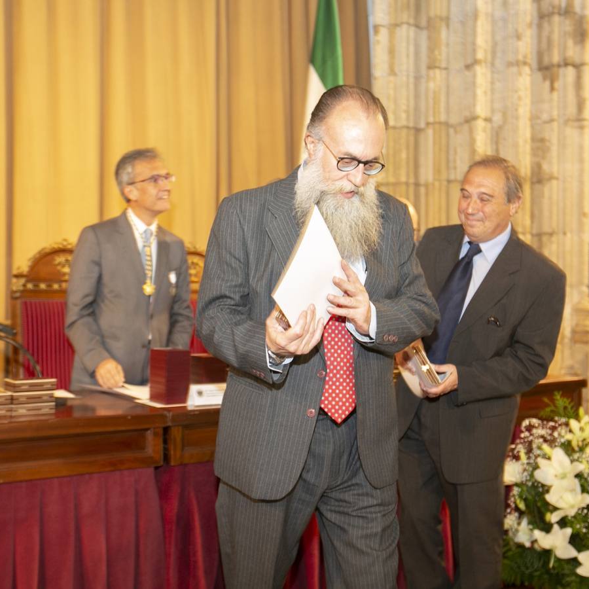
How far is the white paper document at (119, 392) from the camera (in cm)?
314.1
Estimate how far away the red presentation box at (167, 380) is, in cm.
282.0
